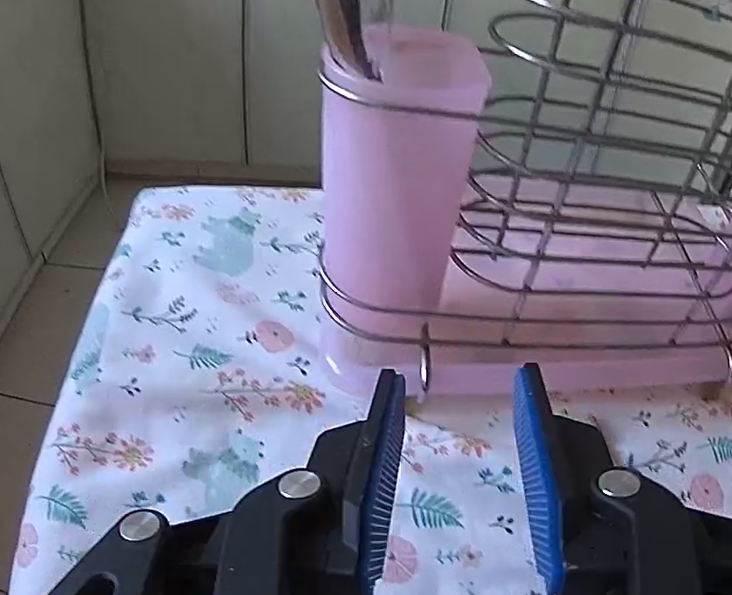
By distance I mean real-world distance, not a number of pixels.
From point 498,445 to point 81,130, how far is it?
1131mm

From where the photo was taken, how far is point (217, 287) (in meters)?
0.306

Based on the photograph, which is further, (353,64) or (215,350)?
(215,350)

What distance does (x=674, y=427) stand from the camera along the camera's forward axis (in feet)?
0.826

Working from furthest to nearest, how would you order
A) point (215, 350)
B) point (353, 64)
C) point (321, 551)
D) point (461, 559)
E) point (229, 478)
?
1. point (215, 350)
2. point (229, 478)
3. point (461, 559)
4. point (353, 64)
5. point (321, 551)

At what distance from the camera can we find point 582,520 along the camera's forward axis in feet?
0.237

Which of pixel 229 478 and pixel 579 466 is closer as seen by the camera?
pixel 579 466

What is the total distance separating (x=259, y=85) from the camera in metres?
1.028

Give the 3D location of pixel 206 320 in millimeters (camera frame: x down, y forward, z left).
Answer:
(14, 290, 89)

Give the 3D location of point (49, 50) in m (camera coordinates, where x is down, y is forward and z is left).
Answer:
(-0.442, 0.825, 0.635)

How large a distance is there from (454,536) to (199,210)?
0.260 m

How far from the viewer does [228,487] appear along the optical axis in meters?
0.228

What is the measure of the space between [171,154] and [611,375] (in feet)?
3.714

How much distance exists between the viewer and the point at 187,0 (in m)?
0.893

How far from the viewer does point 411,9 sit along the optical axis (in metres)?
0.899

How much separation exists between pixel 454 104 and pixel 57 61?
1.034m

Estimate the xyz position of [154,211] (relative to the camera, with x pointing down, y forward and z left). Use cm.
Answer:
(-5.6, 35.2, 14.9)

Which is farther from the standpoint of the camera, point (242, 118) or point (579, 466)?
point (242, 118)

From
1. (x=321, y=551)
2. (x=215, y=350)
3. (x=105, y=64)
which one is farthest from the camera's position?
(x=105, y=64)

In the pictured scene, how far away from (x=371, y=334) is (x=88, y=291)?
0.888 meters

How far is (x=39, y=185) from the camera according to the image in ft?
2.974

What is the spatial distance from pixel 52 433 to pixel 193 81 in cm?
96.1

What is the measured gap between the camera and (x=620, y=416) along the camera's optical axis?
0.257 m
